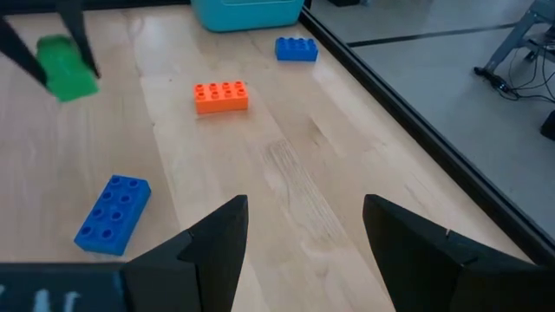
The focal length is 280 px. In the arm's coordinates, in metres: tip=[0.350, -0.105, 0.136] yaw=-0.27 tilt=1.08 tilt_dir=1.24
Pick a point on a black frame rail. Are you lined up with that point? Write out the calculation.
Black frame rail: pixel (532, 239)
Where the gripper would land, going straight down: (274, 302)
Offset right in the image ≈ 0.250 m
Offset up in the image ≈ 0.060 m
Image right, in the arm's axes = (cos(yaw), sin(yaw)) = (cos(-0.27), sin(-0.27)) = (0.964, -0.267)
Image up, in the arm's axes = (-sin(yaw), cos(yaw)) = (0.267, 0.964)
Move = offset right · image right + offset up · image up = 0.250 · (0.964, -0.267) + 0.060 · (0.267, 0.964) = (0.257, -0.009) m
Target = tip + move = (0.350, -0.105) + (0.257, -0.009) = (0.607, -0.114) m
Length of the move = √(0.257² + (-0.009)²) = 0.257 m
Lined up (within 0.02 m)? 0.257 ≥ 0.02, so no
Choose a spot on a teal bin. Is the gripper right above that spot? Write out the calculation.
Teal bin: pixel (224, 16)
Where the gripper would land, going straight down: (274, 302)
Offset right in the image ≈ -0.086 m
Offset up in the image ≈ 0.389 m
Image right, in the arm's axes = (cos(yaw), sin(yaw)) = (cos(-0.27), sin(-0.27)) = (0.964, -0.267)
Image up, in the arm's axes = (-sin(yaw), cos(yaw)) = (0.267, 0.964)
Move = offset right · image right + offset up · image up = -0.086 · (0.964, -0.267) + 0.389 · (0.267, 0.964) = (0.021, 0.398) m
Target = tip + move = (0.350, -0.105) + (0.021, 0.398) = (0.371, 0.293) m
Length of the move = √(0.021² + 0.398²) = 0.399 m
Lined up (within 0.02 m)? 0.399 ≥ 0.02, so no
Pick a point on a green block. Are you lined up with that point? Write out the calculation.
Green block: pixel (70, 76)
Where the gripper would land, going straight down: (274, 302)
Offset right in the image ≈ -0.170 m
Offset up in the image ≈ 0.133 m
Image right, in the arm's axes = (cos(yaw), sin(yaw)) = (cos(-0.27), sin(-0.27)) = (0.964, -0.267)
Image up, in the arm's axes = (-sin(yaw), cos(yaw)) = (0.267, 0.964)
Move = offset right · image right + offset up · image up = -0.170 · (0.964, -0.267) + 0.133 · (0.267, 0.964) = (-0.128, 0.174) m
Target = tip + move = (0.350, -0.105) + (-0.128, 0.174) = (0.222, 0.069) m
Length of the move = √((-0.128)² + 0.174²) = 0.216 m
Lined up (within 0.02 m)? 0.216 ≥ 0.02, so no
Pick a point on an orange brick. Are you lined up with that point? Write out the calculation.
Orange brick: pixel (222, 96)
Where the gripper would land, going straight down: (274, 302)
Offset right in the image ≈ -0.065 m
Offset up in the image ≈ 0.213 m
Image right, in the arm's axes = (cos(yaw), sin(yaw)) = (cos(-0.27), sin(-0.27)) = (0.964, -0.267)
Image up, in the arm's axes = (-sin(yaw), cos(yaw)) = (0.267, 0.964)
Move = offset right · image right + offset up · image up = -0.065 · (0.964, -0.267) + 0.213 · (0.267, 0.964) = (-0.006, 0.223) m
Target = tip + move = (0.350, -0.105) + (-0.006, 0.223) = (0.344, 0.118) m
Length of the move = √((-0.006)² + 0.223²) = 0.223 m
Lined up (within 0.02 m)? 0.223 ≥ 0.02, so no
